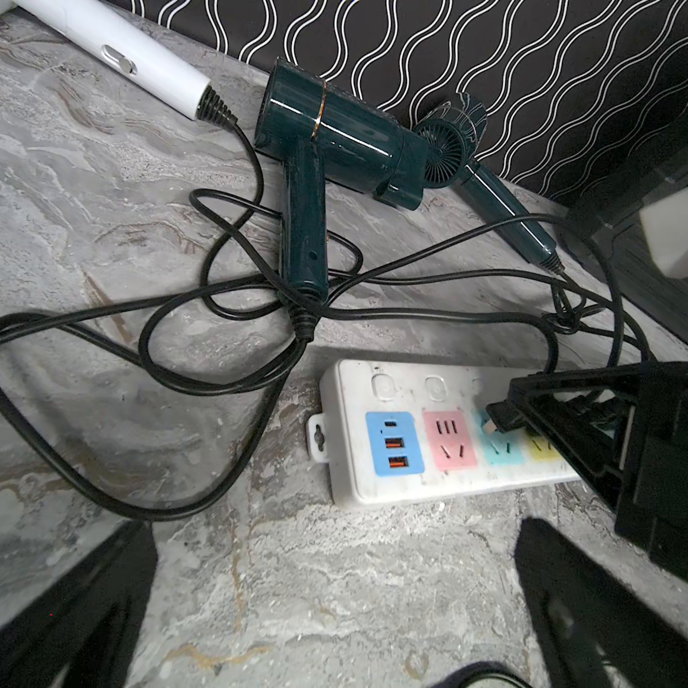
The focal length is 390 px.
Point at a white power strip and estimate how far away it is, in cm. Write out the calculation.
Location: (398, 436)
Edges: (433, 365), (447, 497)
Size in pixels = √((447 − 433)² + (497 − 365)²) = 133 px
True size ≈ 7.9 cm
Distance from the camera = focal length × true size ÷ size in pixels = 390 × 7.9 ÷ 133 = 23.2 cm
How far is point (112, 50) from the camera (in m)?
0.282
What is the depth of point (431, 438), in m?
0.235
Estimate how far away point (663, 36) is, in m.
0.445
